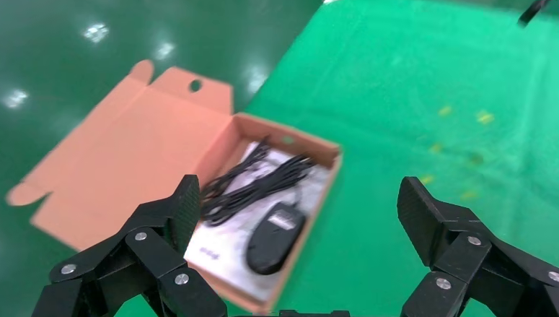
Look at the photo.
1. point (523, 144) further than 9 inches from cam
yes
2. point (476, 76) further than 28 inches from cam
no
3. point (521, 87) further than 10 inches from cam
yes
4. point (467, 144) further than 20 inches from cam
no
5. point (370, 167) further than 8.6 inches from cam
yes
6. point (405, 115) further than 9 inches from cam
yes
